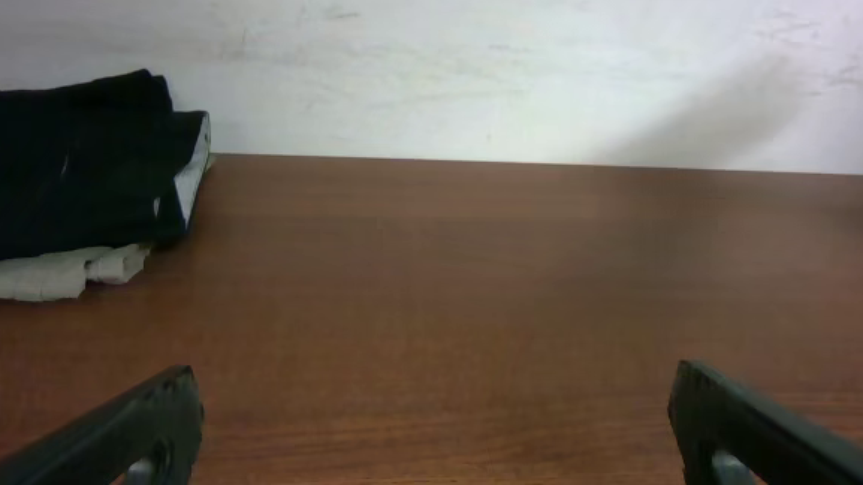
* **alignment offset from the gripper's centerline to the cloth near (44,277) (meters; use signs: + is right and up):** [-0.28, -0.12]
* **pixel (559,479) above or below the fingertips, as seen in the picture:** below
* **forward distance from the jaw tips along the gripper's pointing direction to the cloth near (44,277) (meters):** 0.22
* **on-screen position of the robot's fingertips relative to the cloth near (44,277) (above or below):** below
